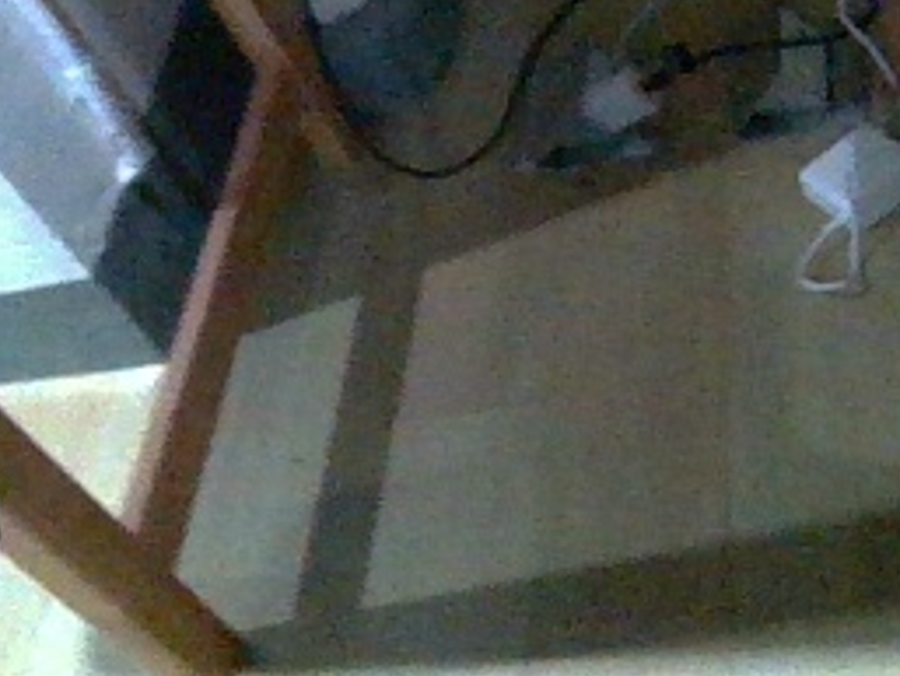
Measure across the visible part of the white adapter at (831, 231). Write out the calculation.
Actual span ≈ 11.4 cm
Opposite edges: (802, 284), (885, 137)
Span in pixels = √((885 − 802)² + (284 − 137)²) = 169 px
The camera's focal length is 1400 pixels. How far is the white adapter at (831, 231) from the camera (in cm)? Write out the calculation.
Distance = focal length × actual span ÷ span in pixels = 1400 × 11.4 ÷ 169 = 94.4 cm
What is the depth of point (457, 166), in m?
1.154
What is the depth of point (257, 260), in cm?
108.4
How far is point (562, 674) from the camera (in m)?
0.824
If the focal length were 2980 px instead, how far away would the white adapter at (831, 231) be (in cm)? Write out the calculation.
Distance = focal length × actual span ÷ span in pixels = 2980 × 11.4 ÷ 169 = 201.0 cm
